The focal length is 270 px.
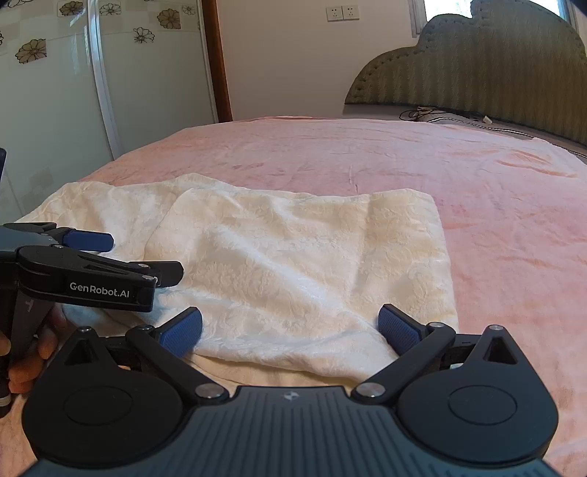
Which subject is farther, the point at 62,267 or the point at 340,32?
the point at 340,32

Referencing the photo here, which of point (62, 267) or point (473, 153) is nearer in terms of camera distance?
point (62, 267)

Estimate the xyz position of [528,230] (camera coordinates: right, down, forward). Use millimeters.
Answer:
(249, -17, 211)

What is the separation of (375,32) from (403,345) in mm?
1484

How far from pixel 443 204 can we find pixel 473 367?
0.251 meters

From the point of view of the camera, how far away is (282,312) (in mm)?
168

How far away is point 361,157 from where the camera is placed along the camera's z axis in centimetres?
40.7

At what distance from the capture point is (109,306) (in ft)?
0.428

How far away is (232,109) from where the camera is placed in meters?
1.517

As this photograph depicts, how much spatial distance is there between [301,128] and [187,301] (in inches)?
21.90

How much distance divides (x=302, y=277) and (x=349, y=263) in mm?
38

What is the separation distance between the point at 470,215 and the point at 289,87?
1.401m

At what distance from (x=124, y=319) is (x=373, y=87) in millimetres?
1424

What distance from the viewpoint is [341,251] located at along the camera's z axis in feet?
0.696

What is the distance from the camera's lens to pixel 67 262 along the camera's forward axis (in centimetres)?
12.0

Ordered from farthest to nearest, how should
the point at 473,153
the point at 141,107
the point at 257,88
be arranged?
the point at 257,88, the point at 141,107, the point at 473,153

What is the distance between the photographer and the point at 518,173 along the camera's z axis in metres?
0.331

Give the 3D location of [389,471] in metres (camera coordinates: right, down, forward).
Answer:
(0.017, 0.039, 0.034)

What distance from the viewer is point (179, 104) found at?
3.867 feet

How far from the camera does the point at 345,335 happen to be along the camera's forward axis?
13.1 cm

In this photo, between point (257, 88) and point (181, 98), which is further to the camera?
point (257, 88)

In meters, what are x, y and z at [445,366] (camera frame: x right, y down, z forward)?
(0.056, 0.044, 0.083)

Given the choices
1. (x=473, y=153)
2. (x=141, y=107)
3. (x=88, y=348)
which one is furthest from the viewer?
(x=141, y=107)
